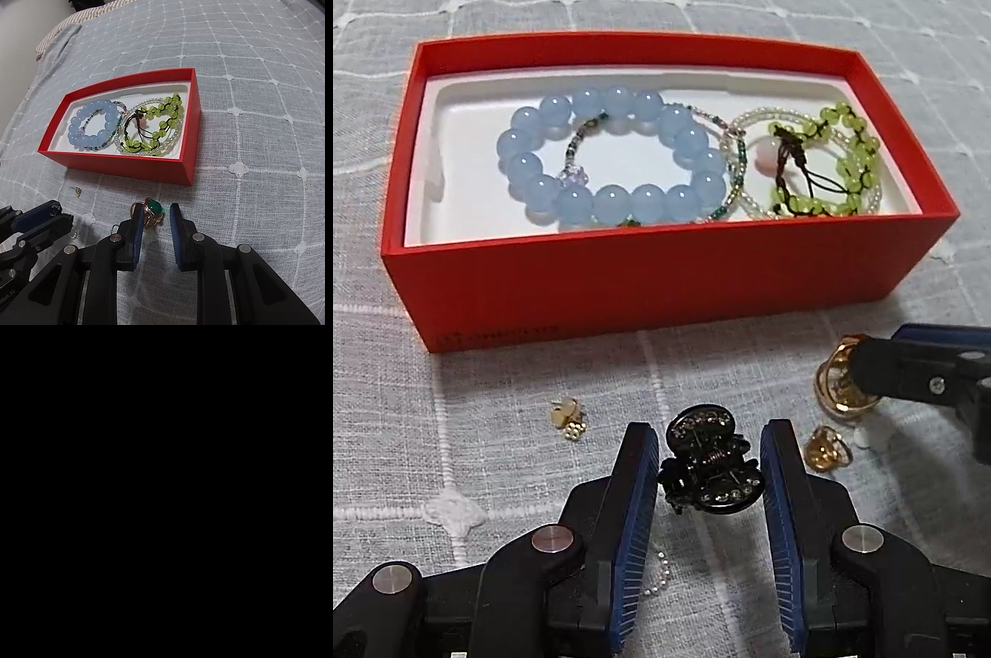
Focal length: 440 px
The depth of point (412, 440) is 145 mm.
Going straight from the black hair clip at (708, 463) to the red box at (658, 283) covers 60 mm.
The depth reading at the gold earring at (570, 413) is 156 mm.
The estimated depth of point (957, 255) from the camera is 218 mm.
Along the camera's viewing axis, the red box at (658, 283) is 154 mm out.
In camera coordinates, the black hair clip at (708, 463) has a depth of 113 mm.
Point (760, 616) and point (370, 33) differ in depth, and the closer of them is point (760, 616).
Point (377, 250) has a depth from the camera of 172 mm.
